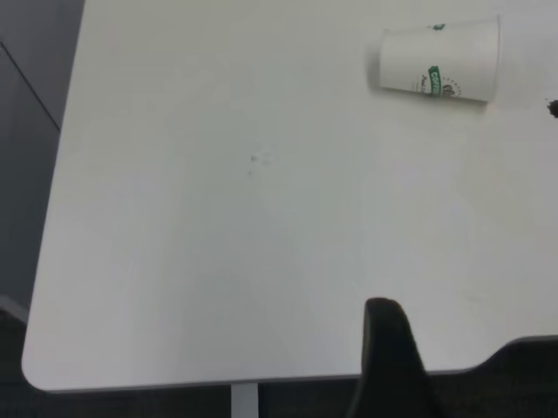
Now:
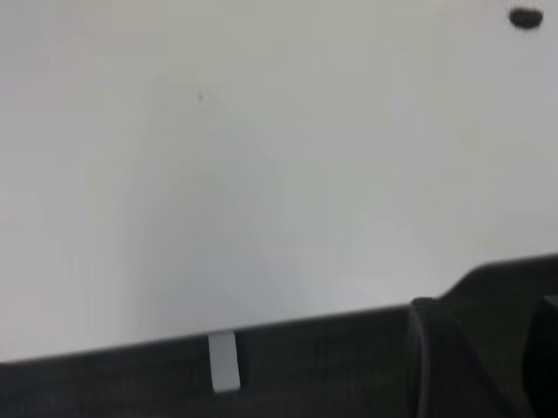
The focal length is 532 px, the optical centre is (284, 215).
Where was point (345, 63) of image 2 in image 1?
[391, 137]
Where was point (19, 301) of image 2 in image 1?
[65, 336]
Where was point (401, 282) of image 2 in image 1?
[437, 351]
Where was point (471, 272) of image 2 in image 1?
[508, 346]
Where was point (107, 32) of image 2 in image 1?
[174, 97]
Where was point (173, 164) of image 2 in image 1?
[223, 218]
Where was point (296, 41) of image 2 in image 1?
[346, 115]
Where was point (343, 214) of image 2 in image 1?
[381, 278]
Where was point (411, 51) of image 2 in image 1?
[454, 131]
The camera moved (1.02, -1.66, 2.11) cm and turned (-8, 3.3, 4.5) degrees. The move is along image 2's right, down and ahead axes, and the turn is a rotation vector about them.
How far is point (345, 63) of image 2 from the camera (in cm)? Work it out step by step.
In image 1: (391, 137)
Lens distortion: small
Without the rotation = (391, 137) rotated by (8, -3.3, -4.5) degrees = (353, 53)
Shift in y = 53 − 63 = -10 px
Pixels from centre = 53 − 215 = -162 px
Depth = (focal length × move down − pixels from centre × move ahead) / shift = (532 × (-1.66) − (-162) × 2.11) / (-10) = (-883.12 − (-341.82)) / (-10) = -541.3 / (-10) = 54.1 cm
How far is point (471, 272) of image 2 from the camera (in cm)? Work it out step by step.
In image 1: (508, 346)
Lens distortion: small
Without the rotation = (508, 346) rotated by (8, -3.3, -4.5) degrees = (475, 252)
Shift in y = 252 − 272 = -20 px
Pixels from centre = 252 − 215 = 37 px
Depth = (focal length × move down − pixels from centre × move ahead) / shift = (532 × (-1.66) − 37 × 2.11) / (-20) = (-883.12 − 78.07) / (-20) = -961.19 / (-20) = 48.1 cm
